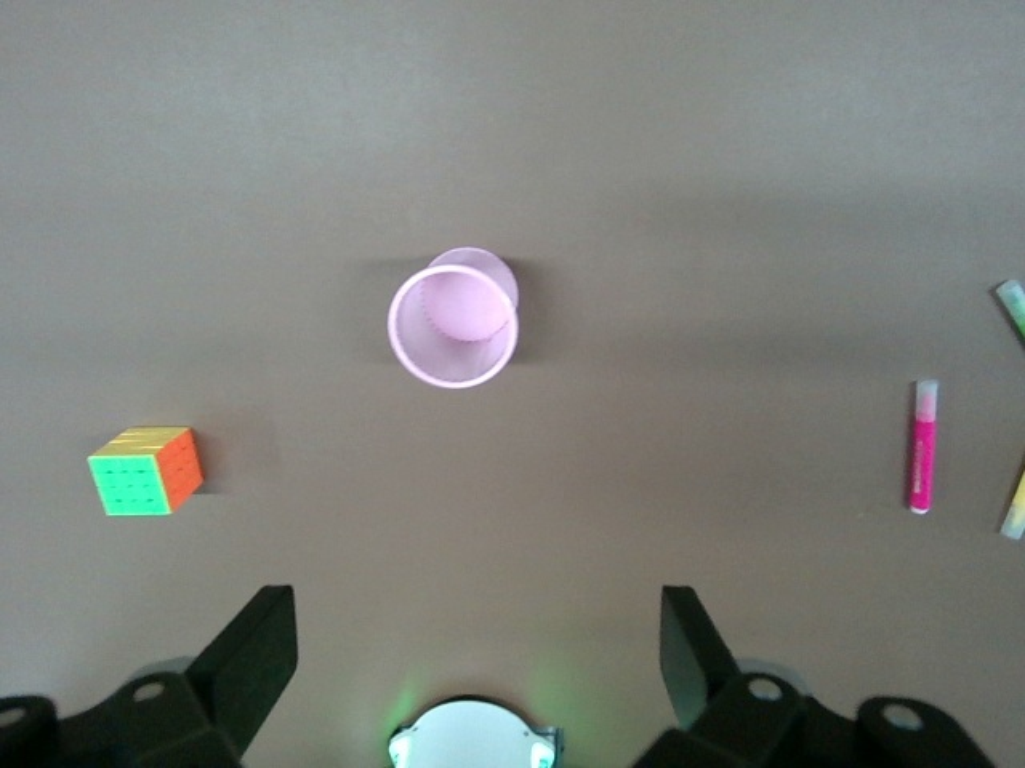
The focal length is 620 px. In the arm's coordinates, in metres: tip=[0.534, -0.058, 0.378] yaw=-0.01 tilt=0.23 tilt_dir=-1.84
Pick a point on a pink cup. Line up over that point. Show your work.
Pink cup: pixel (454, 324)
Going straight down, the gripper lands at: (531, 326)
Gap right in the image ~ -0.064 m
Gap up in the image ~ 0.004 m
Image right, in the arm's axes = (cos(yaw), sin(yaw)) = (cos(-0.01), sin(-0.01)) = (1.000, -0.010)
Image up, in the arm's axes = (-sin(yaw), cos(yaw)) = (0.010, 1.000)
Move = gap right * image right + gap up * image up = -0.064 * (1.000, -0.010) + 0.004 * (0.010, 1.000) = (-0.064, 0.005) m
Target = tip + move = (0.534, -0.058) + (-0.064, 0.005) = (0.470, -0.053) m
Distance to move = sqrt((-0.064)**2 + 0.005**2) = 0.064 m
Lined up to begin with (within 0.02 m)? 0.064 >= 0.02, so no
